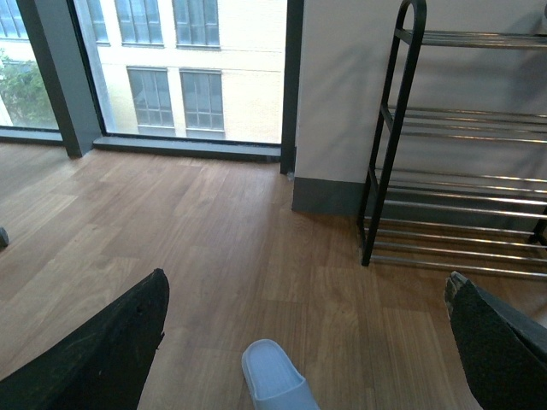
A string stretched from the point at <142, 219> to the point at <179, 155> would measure 50.2 cm.
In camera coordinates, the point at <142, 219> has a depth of 102.9 cm.
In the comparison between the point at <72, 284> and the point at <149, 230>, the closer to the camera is the point at <72, 284>.
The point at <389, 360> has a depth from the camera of 63.8 cm.
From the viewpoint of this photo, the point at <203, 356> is 64.2 cm away.
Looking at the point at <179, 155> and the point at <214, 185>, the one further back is the point at <179, 155>.
